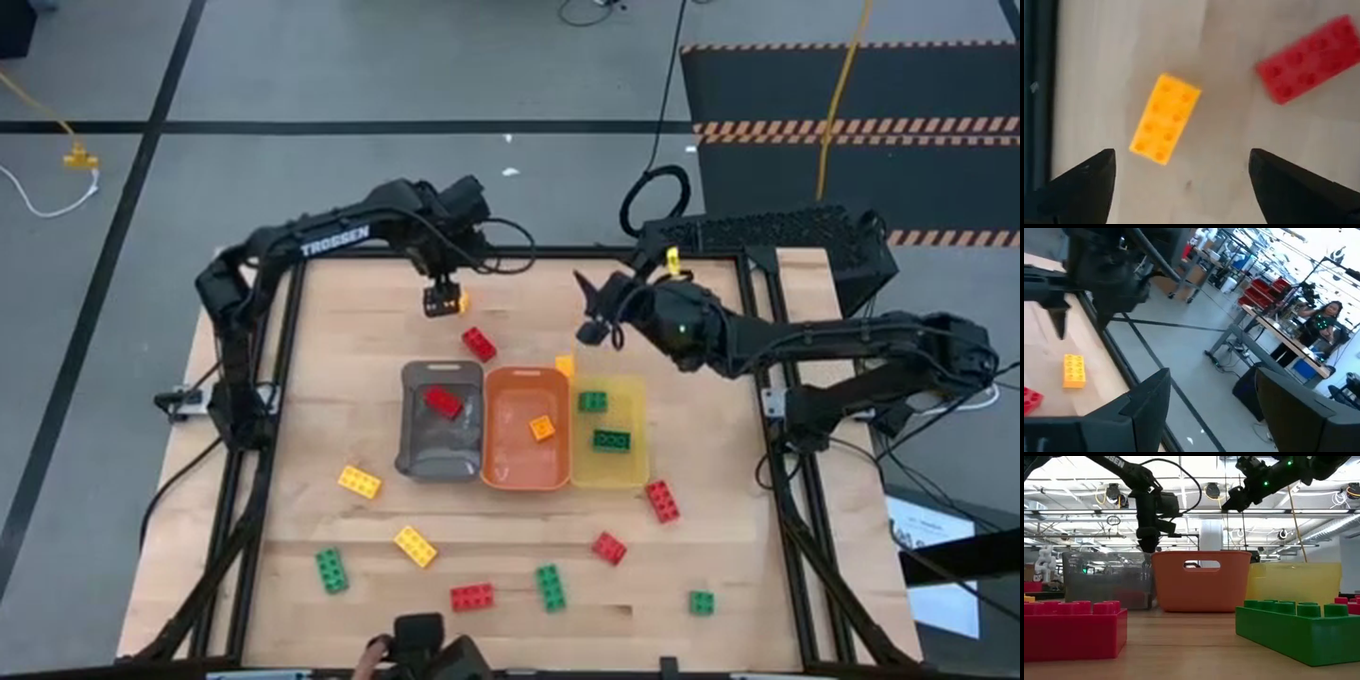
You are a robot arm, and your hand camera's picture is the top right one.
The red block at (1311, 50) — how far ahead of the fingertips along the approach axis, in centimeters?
7.7 cm
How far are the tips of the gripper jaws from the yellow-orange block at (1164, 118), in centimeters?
8.3 cm
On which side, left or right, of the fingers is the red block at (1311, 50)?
right
